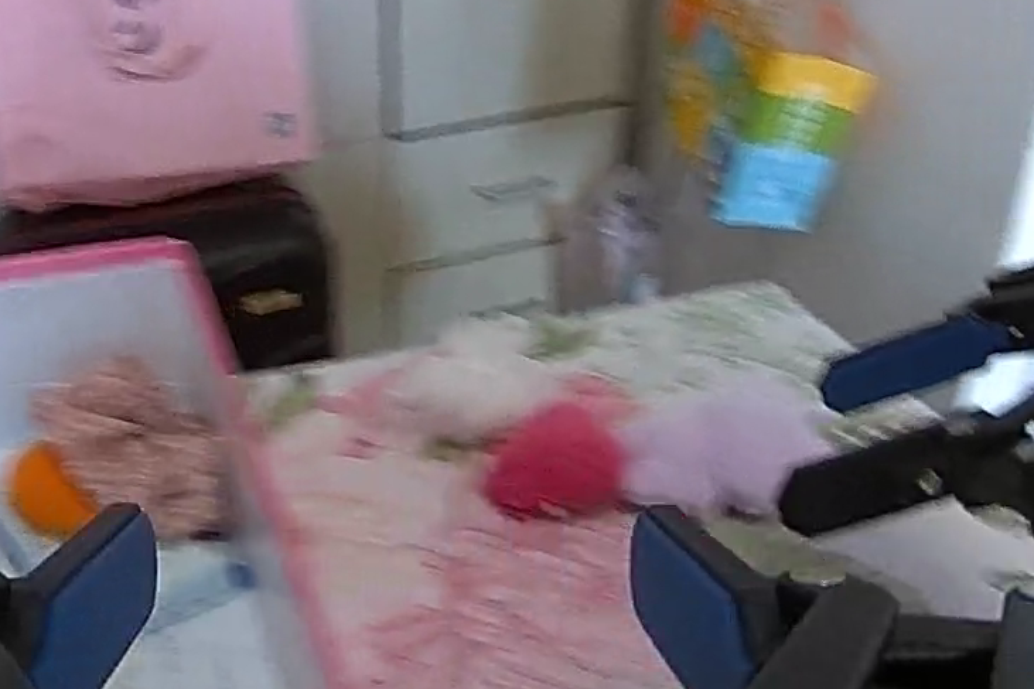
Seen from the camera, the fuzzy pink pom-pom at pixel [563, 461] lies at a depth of 47.3 centimeters.
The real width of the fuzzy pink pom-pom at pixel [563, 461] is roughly 6.1 centimeters.
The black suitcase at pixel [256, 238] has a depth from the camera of 102.2 centimeters.
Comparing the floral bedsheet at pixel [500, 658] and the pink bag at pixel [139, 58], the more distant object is the pink bag.
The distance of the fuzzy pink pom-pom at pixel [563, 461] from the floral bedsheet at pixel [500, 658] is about 10.1 centimeters.
